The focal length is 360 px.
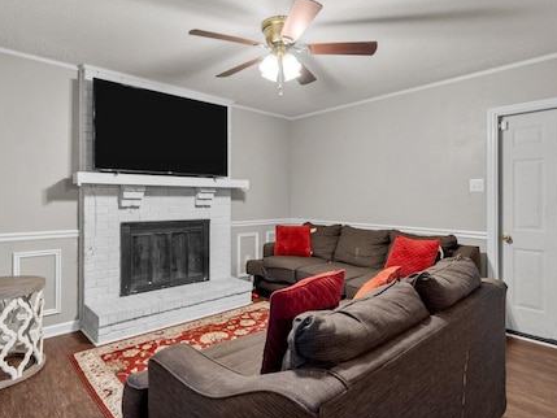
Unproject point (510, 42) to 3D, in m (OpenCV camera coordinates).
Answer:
(1.82, -1.32, 2.90)

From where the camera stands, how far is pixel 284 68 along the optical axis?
2.43 meters

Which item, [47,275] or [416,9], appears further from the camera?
[47,275]

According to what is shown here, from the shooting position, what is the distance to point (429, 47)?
9.71 feet

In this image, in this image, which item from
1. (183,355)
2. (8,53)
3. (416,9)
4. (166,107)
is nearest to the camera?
(183,355)

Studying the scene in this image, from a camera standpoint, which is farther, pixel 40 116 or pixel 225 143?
pixel 225 143

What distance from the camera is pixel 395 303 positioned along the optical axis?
133cm

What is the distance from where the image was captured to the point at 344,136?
4.74 m

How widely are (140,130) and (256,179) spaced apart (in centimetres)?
181

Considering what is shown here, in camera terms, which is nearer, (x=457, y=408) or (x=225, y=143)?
(x=457, y=408)

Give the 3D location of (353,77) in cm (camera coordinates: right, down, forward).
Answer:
(74, -132, 363)

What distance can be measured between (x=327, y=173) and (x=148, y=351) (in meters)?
3.14

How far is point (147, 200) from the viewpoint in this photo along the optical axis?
377 cm

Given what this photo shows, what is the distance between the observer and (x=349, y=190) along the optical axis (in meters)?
4.69

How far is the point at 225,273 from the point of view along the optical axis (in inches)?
174

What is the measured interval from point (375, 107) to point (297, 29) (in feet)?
8.46

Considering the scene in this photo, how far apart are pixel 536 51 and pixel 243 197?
11.0ft

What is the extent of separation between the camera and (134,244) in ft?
12.0

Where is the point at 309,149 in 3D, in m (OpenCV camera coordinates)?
(0.43, -0.85, 5.17)

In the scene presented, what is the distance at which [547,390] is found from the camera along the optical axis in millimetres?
2472

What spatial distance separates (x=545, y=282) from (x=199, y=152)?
3.60 m

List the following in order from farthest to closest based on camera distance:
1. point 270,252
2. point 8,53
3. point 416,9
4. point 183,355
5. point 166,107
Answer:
point 270,252 > point 166,107 > point 8,53 > point 416,9 > point 183,355

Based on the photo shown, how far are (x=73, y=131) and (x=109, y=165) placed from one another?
449 mm
